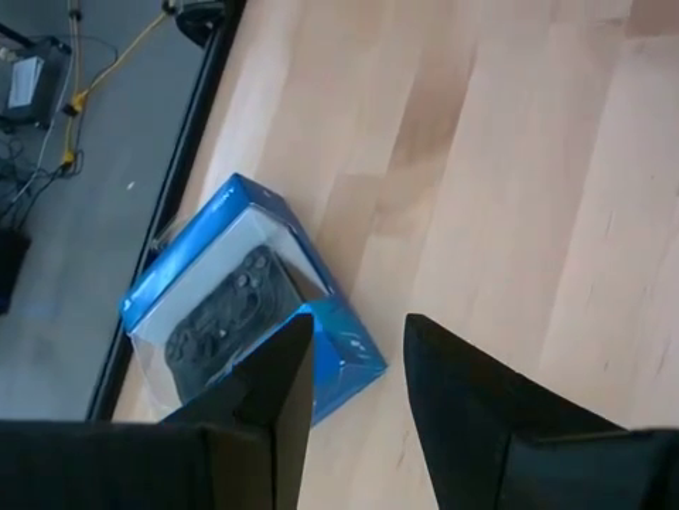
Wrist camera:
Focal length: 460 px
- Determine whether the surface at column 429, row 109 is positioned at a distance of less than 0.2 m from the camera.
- nope
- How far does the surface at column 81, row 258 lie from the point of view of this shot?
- Roughly 205.1 cm.
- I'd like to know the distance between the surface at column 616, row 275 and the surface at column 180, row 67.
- approx 217.0 cm
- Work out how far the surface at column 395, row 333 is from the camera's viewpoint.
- The surface at column 395, row 333 sits about 33.7 cm away.
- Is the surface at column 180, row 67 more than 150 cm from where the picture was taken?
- yep
